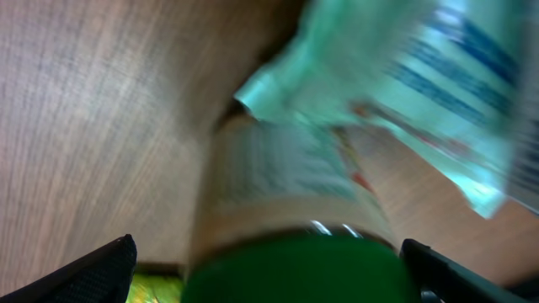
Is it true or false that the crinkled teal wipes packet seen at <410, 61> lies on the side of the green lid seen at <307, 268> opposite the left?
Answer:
true
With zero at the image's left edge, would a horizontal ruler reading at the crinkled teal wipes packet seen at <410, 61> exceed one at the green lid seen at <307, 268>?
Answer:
yes
